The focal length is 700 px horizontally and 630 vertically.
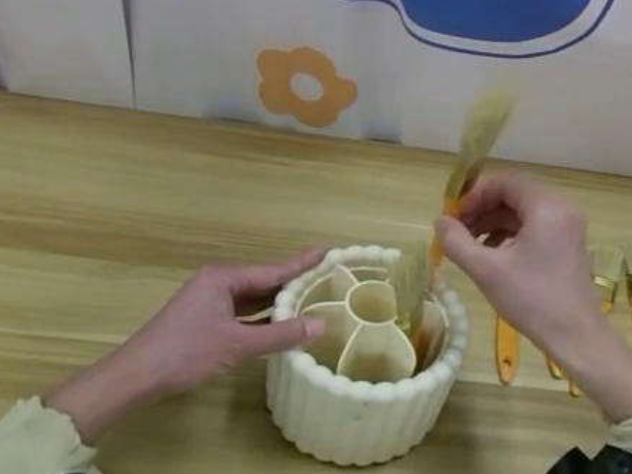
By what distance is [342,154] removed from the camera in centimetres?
71.1

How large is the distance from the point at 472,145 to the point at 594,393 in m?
0.152

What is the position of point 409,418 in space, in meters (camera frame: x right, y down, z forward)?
(0.058, 0.123, 0.435)

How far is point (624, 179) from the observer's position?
711mm

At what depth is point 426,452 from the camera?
49.8 centimetres

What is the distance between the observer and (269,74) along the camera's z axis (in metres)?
0.682

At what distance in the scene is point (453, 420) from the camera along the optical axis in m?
0.518

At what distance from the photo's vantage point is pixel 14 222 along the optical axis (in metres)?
0.615

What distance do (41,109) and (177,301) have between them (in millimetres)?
407

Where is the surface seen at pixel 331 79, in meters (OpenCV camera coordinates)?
(0.015, -0.171, 0.670)

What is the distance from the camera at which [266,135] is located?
2.370ft

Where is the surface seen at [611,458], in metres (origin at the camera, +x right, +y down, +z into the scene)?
(0.156, 0.129, 0.363)

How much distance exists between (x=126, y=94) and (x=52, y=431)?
0.452 meters

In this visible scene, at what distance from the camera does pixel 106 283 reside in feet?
1.900

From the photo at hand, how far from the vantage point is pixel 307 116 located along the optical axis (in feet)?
2.338

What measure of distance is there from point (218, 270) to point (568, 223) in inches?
8.10

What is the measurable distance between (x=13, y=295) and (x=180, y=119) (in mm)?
264
